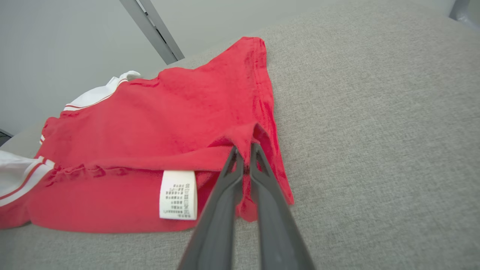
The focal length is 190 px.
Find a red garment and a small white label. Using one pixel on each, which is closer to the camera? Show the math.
Red garment: pixel (169, 124), depth ~ 21.9 cm
Small white label: pixel (179, 182), depth ~ 12.6 cm
Compare the depths: 12.6 < 21.9
Answer: small white label
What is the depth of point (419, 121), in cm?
14.6
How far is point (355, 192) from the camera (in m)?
0.132
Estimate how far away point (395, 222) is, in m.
0.116
